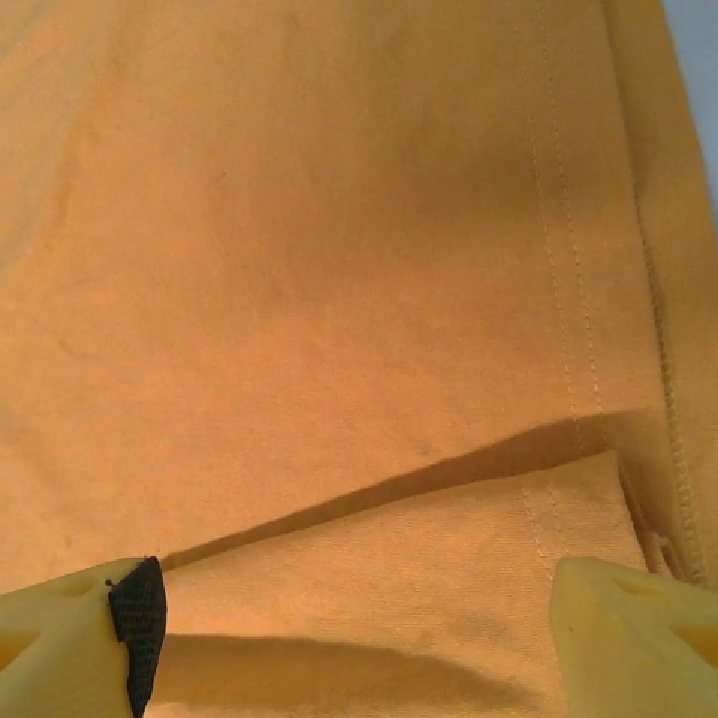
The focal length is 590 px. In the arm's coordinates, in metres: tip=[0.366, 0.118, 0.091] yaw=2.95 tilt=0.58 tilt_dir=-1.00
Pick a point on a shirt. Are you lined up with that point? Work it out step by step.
Shirt: at (250, 269)
Where the gripper would land: (470, 479)
Offset right in the picture ≈ -0.070 m
Offset up in the picture ≈ 0.062 m
Picture right, in the arm's axes = (cos(yaw), sin(yaw)) = (cos(2.95), sin(2.95)) = (-0.982, 0.190)
Picture up, in the arm's axes = (-sin(yaw), cos(yaw)) = (-0.190, -0.982)
Move = offset right × picture right + offset up × picture up = -0.070 × (-0.982, 0.190) + 0.062 × (-0.190, -0.982) = (0.057, -0.074) m
New position = tip + move = (0.366, 0.118) + (0.057, -0.074) = (0.423, 0.044) m
Distance to move = √(0.057² + (-0.074)²) = 0.093 m
Lined up (within 0.02 m)? 0.093 ≥ 0.02, so no
